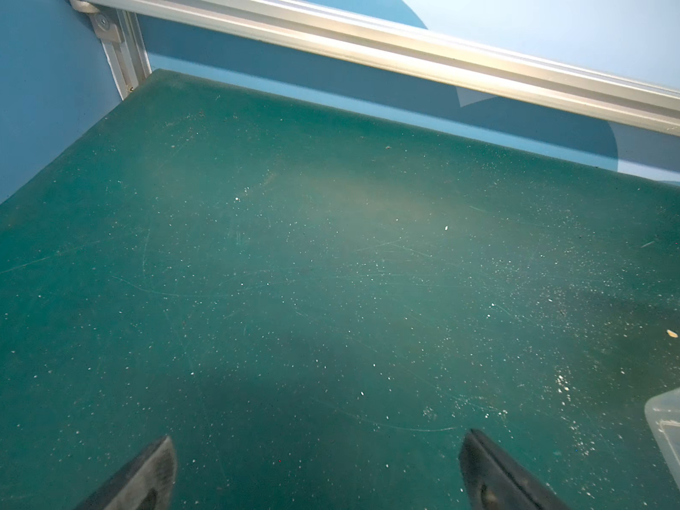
**Question:** quick q: the point at [400, 177] farther from cam than the point at [282, 461]? Write 1 for yes and 0 for no.
**Answer:** 1

**Question:** More than 680 millimeters between the camera and the point at [642, 283]? Write 1 for yes and 0 for no.
**Answer:** 0

**Question:** The point at [642, 283] is how far from the point at [246, 138]?
**Answer:** 400 millimeters.

